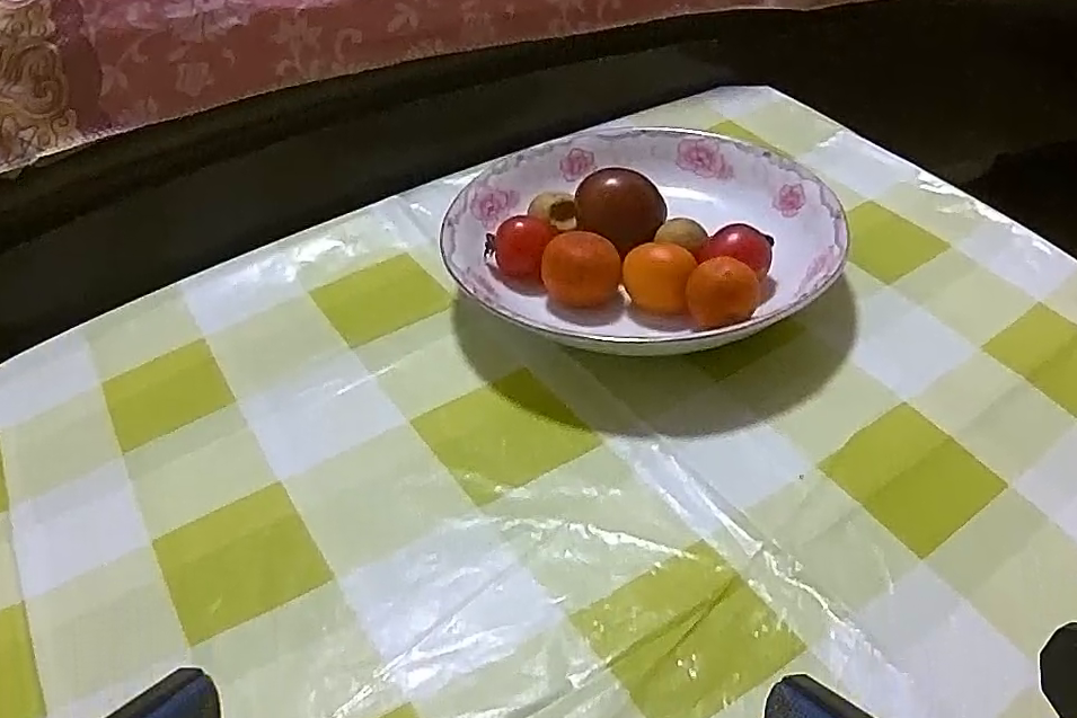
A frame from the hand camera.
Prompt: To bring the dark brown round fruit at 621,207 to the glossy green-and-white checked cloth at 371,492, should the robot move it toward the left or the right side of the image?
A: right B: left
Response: B

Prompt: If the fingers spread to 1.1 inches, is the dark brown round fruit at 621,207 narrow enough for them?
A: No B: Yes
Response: A

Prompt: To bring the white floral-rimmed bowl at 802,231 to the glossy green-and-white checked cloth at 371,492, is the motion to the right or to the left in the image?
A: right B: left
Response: B

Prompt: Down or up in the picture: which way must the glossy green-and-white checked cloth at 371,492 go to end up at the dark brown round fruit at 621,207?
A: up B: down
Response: A

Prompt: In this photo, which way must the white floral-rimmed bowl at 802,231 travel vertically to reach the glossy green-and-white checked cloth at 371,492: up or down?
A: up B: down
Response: B

